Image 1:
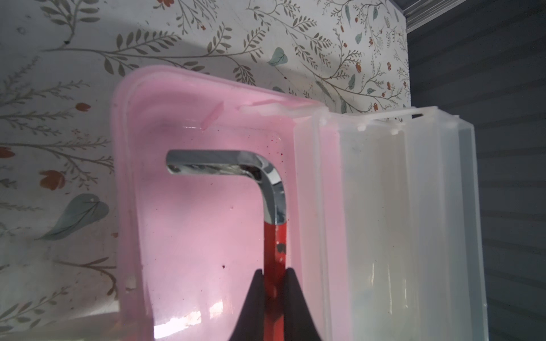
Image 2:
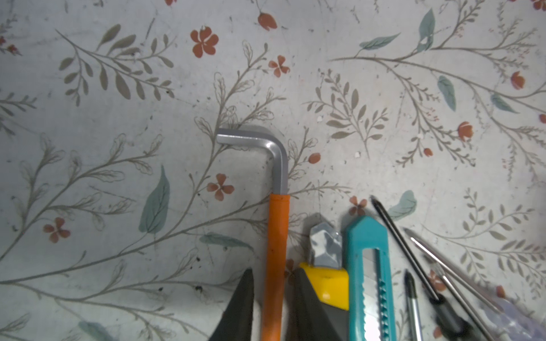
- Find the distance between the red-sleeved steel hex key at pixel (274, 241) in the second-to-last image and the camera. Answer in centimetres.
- 8.2 cm.
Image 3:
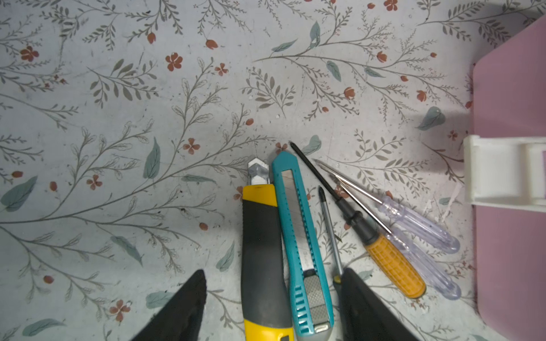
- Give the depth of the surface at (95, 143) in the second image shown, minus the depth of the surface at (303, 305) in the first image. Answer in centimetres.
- 3.4 cm.
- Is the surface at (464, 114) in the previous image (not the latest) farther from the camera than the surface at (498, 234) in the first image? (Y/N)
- N.
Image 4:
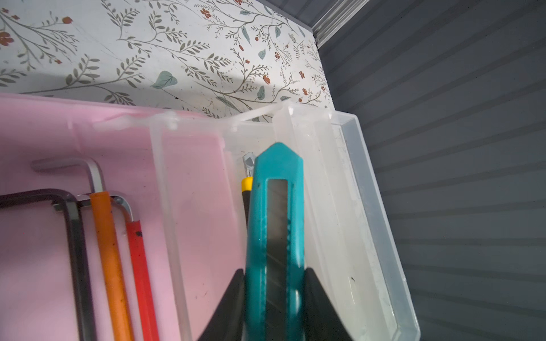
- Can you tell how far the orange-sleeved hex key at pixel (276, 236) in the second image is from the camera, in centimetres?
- 10.3 cm.
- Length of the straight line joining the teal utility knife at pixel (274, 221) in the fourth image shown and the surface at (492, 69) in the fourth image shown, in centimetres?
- 48.9 cm.
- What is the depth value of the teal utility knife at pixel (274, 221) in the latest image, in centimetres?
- 8.6 cm.
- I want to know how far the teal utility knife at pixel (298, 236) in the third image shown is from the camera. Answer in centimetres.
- 17.1 cm.
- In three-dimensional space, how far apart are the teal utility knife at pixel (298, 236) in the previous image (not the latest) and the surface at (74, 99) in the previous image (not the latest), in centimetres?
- 23.4 cm.
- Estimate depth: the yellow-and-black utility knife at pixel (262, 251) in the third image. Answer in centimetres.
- 16.0 cm.
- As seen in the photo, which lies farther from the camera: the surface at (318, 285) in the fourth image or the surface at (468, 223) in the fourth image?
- The surface at (468, 223) in the fourth image.
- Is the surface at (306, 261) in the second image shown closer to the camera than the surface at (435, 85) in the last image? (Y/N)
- Y.
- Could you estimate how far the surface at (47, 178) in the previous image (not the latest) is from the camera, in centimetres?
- 16.5 cm.
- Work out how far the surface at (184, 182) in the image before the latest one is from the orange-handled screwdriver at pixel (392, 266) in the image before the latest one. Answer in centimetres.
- 19.2 cm.
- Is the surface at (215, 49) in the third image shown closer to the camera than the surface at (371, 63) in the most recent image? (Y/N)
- Y.
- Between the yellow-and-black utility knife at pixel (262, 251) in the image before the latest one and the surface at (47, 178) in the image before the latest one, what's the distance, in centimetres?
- 19.5 cm.
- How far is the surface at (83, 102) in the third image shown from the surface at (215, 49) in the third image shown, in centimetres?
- 12.9 cm.
